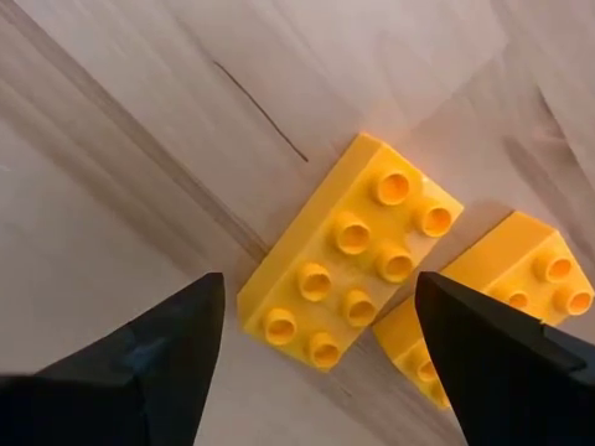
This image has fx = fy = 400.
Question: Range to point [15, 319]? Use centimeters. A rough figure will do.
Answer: Estimated at 13 centimeters.

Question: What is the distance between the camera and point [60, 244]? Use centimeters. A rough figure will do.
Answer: Around 12 centimeters.

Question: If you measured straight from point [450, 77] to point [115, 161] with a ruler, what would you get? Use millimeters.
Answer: Close to 102 millimeters.

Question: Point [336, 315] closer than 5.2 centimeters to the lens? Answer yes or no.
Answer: no

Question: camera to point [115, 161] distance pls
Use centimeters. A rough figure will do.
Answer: Looks like 11 centimeters.

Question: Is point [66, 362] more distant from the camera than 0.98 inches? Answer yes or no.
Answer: yes

